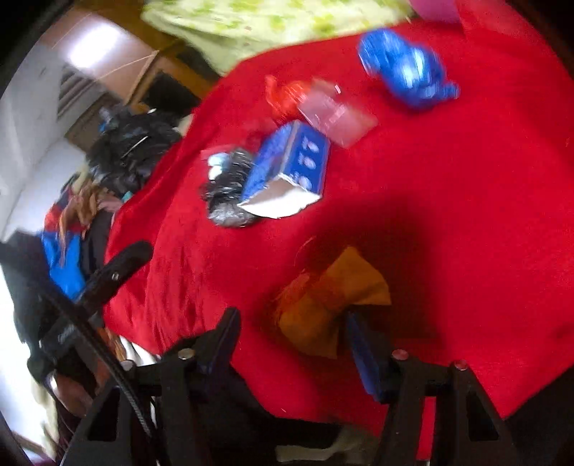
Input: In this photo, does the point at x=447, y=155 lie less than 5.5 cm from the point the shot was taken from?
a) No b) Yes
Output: a)
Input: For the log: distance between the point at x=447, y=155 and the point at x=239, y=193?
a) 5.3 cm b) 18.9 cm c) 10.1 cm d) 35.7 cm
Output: b)
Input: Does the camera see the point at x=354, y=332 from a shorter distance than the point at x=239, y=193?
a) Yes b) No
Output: a)
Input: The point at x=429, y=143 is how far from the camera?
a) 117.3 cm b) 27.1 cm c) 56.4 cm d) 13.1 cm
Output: d)
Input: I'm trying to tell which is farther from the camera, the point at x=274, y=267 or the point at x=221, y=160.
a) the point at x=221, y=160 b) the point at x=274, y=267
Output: a)
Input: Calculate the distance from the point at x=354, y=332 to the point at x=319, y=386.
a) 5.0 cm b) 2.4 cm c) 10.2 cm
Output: a)
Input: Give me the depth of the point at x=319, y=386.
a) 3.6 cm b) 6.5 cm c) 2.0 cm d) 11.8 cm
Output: d)
